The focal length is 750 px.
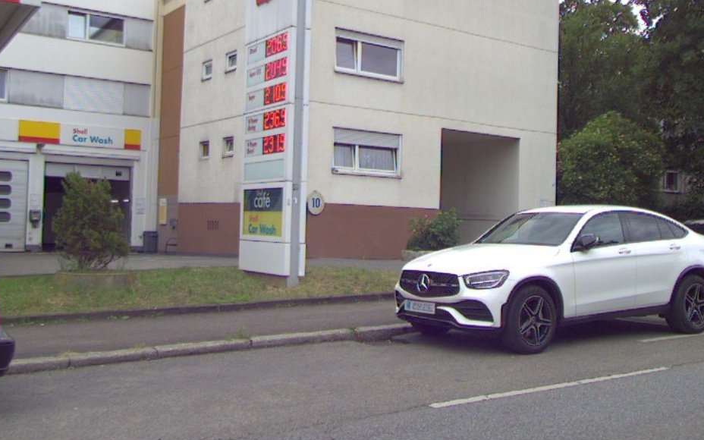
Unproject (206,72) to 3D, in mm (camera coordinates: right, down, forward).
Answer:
(-5022, -4870, 25226)

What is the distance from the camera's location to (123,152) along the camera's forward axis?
30.3 metres

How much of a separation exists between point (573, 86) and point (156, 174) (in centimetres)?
2280

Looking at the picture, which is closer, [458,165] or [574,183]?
[458,165]

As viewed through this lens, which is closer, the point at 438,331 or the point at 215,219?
the point at 438,331

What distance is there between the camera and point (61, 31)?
28.9 meters

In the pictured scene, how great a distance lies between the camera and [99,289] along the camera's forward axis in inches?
406

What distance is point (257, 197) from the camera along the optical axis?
41.7ft

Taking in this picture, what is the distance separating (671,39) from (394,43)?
14.8 meters

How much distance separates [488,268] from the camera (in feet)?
27.2

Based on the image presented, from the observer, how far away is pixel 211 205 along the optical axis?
24590 millimetres

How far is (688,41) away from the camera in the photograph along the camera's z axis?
31.9 m

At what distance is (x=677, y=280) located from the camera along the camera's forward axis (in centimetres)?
977

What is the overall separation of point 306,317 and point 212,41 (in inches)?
687

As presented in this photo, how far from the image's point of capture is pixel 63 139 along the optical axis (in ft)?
95.0

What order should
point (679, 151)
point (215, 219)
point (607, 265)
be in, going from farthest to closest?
point (679, 151) > point (215, 219) > point (607, 265)

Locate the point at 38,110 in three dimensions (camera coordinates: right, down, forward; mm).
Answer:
(-12322, -4120, 28414)

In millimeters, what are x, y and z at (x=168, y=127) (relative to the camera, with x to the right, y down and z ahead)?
(-7569, -3621, 29989)

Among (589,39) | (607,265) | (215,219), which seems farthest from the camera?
(589,39)

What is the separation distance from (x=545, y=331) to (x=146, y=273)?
5859mm

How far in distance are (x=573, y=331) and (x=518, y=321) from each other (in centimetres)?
134

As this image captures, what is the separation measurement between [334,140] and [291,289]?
1017 centimetres

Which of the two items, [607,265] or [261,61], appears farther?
[261,61]
